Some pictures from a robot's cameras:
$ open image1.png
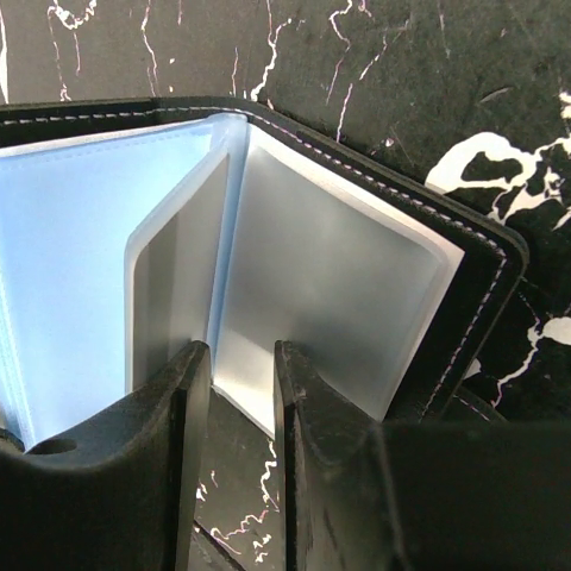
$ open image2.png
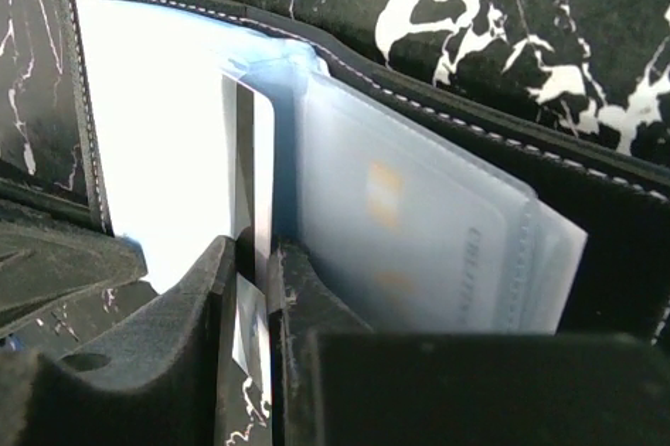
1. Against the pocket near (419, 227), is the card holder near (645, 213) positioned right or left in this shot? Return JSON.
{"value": "right"}
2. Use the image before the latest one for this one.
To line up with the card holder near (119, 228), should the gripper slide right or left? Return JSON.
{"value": "left"}
